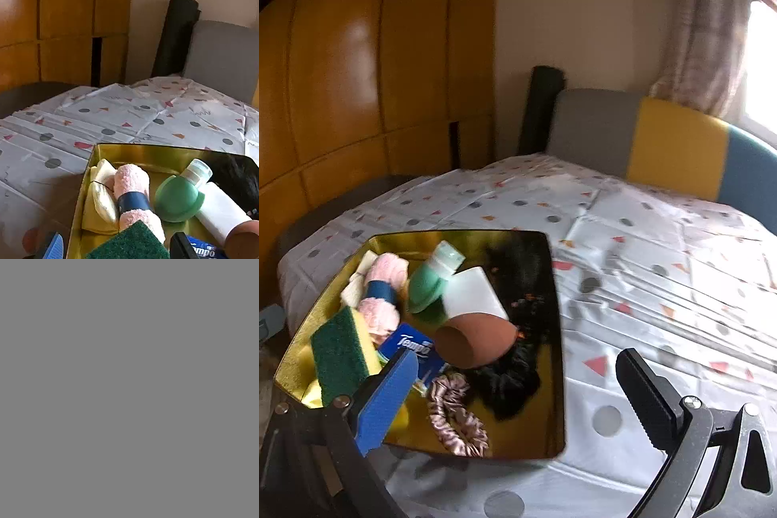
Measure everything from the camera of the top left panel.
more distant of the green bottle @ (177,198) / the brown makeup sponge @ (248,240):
The green bottle
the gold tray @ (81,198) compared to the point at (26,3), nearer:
The gold tray @ (81,198)
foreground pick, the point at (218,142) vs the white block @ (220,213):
The white block @ (220,213)
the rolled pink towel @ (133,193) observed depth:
0.267 m
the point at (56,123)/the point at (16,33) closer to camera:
The point at (56,123)
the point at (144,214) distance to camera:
0.241 m
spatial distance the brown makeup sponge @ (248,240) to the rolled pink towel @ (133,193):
0.149 m
